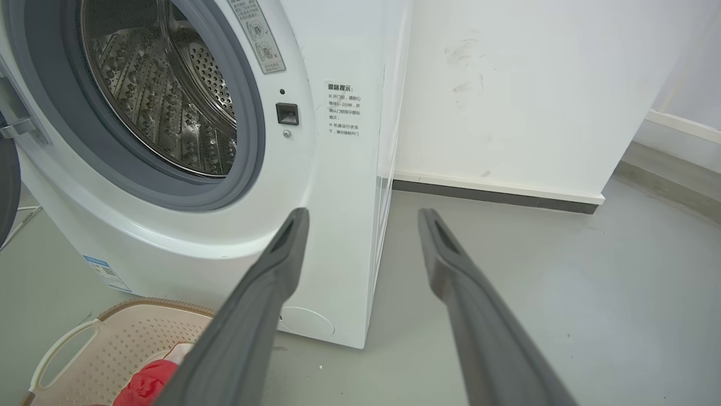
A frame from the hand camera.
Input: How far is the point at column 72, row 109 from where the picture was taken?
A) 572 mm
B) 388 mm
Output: B)
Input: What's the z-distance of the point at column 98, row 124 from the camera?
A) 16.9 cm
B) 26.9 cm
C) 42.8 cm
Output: C)
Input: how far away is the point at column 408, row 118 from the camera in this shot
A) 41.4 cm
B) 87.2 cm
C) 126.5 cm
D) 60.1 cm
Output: B)
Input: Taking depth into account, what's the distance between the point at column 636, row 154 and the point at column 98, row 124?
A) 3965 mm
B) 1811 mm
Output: B)
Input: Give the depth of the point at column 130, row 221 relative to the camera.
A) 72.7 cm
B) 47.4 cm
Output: B)
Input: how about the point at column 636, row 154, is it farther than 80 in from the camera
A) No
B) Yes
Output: A)
